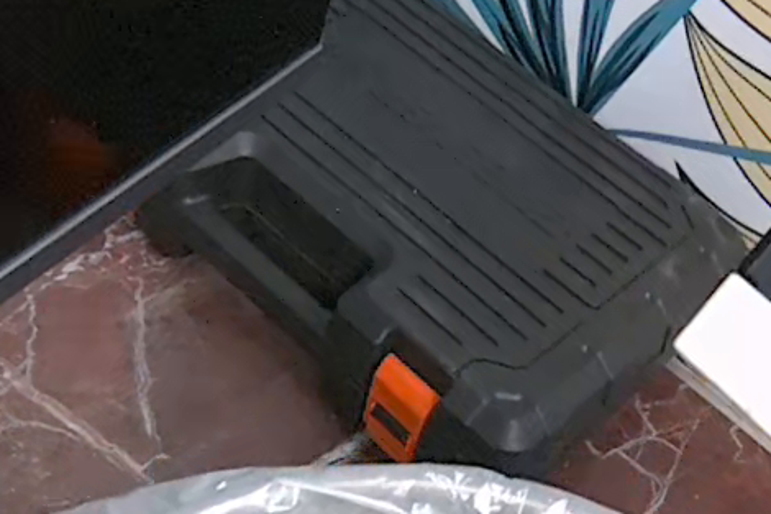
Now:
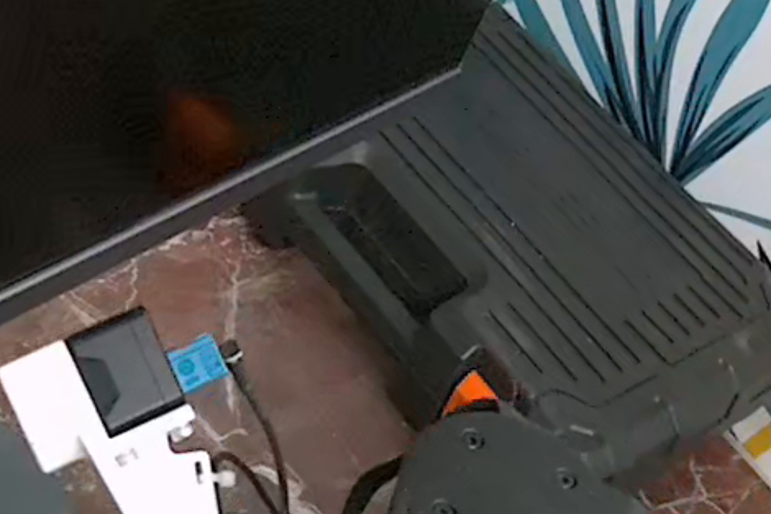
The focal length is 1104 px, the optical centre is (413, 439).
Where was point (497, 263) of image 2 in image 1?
[401, 234]
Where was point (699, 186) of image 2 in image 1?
[607, 114]
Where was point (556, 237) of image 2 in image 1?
[463, 195]
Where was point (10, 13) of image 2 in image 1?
out of view
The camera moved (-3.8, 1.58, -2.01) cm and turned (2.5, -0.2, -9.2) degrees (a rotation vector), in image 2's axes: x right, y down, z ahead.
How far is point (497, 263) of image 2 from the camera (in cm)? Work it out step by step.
Same point in image 1: (401, 234)
Lens distortion: small, but non-square pixels can throw off triangulation
Estimated depth ≈ 64.3 cm
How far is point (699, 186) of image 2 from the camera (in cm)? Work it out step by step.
Same point in image 1: (607, 114)
Lens distortion: small, but non-square pixels can throw off triangulation
Estimated depth ≈ 78.2 cm
